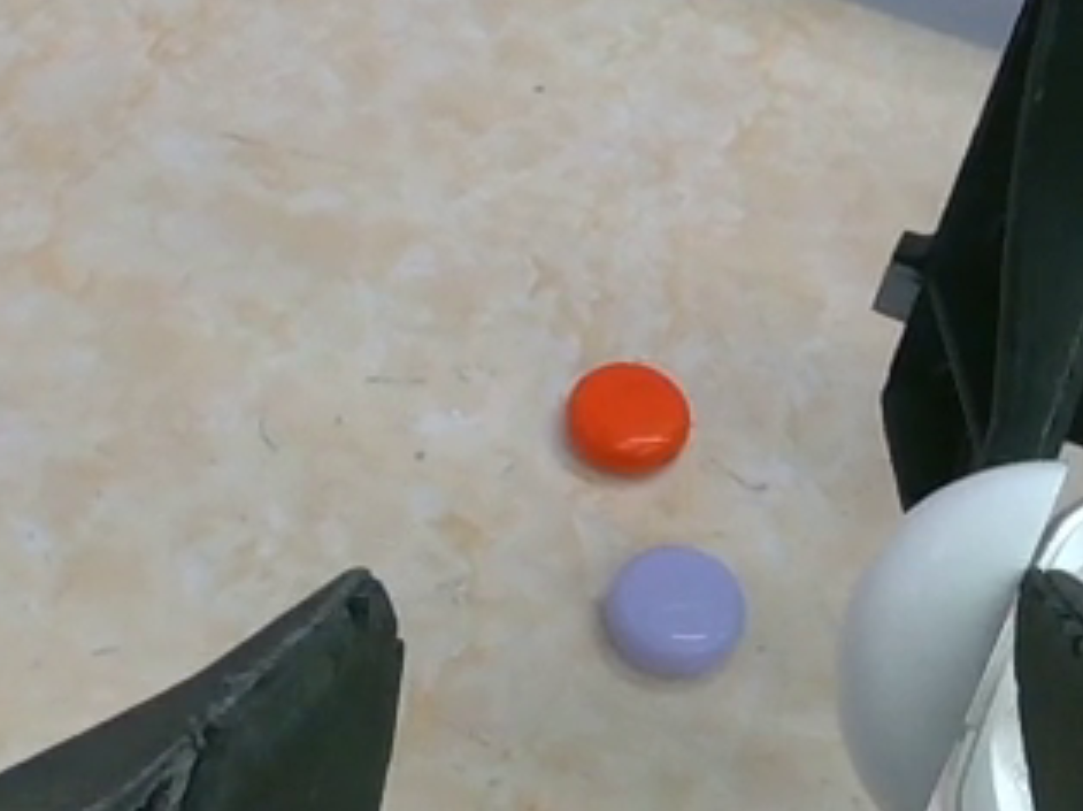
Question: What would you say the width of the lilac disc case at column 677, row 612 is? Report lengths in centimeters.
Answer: 5.0 centimeters

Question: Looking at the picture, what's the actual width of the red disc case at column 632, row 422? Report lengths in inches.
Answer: 2.0 inches

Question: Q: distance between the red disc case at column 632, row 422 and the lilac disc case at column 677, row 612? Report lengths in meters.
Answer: 0.086 meters

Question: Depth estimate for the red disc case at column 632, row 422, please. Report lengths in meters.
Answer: 0.522 meters

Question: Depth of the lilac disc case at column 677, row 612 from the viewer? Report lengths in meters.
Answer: 0.471 meters

